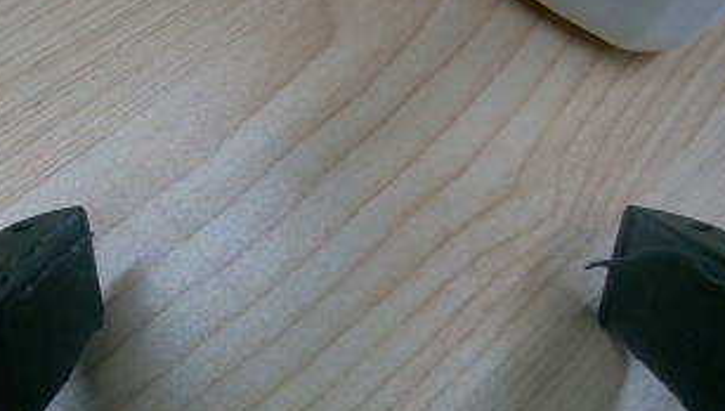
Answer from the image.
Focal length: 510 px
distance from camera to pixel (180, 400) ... 9.8 cm
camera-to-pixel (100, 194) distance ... 11.5 cm
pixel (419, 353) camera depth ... 10.9 cm
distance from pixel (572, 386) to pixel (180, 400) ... 8.1 cm
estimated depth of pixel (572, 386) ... 11.0 cm
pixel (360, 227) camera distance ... 12.0 cm
